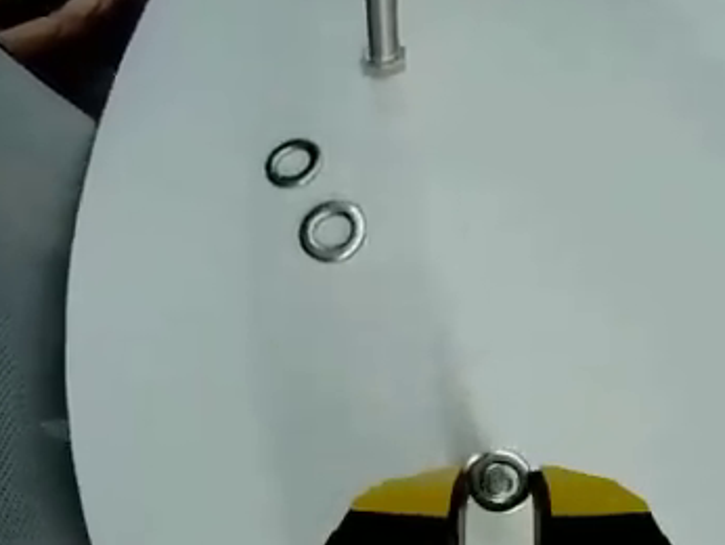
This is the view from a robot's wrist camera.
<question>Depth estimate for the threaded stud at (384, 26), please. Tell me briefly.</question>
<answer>Its depth is about 25.7 cm.</answer>
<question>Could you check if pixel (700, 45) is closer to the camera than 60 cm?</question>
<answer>Yep.</answer>
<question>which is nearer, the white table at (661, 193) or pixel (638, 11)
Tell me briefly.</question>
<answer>The white table at (661, 193).</answer>
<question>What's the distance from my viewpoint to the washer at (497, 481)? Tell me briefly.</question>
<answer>That's 10.8 cm.</answer>
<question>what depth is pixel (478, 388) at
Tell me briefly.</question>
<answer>The camera is 19.7 cm from pixel (478, 388).</answer>
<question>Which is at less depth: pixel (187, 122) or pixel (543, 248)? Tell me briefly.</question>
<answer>pixel (543, 248)</answer>
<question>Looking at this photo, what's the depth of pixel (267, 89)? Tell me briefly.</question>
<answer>I'd say 30.1 cm.</answer>
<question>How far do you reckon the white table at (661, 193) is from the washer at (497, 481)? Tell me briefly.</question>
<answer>Approximately 21.7 cm.</answer>
